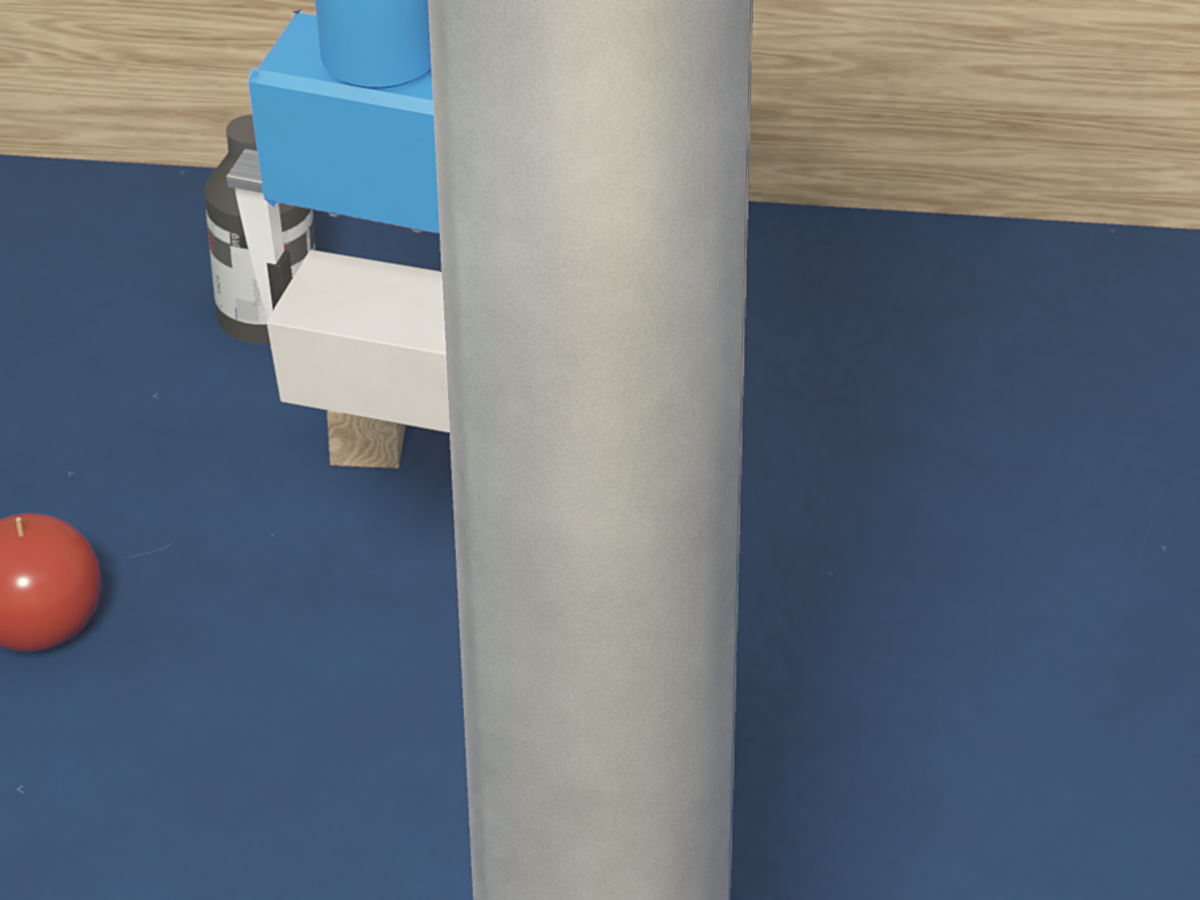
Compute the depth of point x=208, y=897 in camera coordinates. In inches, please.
Around 42.3 inches
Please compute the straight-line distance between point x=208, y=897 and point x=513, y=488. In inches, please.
Around 22.2 inches
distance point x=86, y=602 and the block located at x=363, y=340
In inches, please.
Around 11.7 inches
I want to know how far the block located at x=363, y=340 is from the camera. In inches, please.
Around 37.3 inches
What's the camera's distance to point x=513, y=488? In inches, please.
Around 22.4 inches
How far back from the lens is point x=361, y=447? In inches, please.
Around 51.0 inches
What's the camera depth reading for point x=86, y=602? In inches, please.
Around 46.0 inches
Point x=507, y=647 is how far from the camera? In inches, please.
Around 23.6 inches
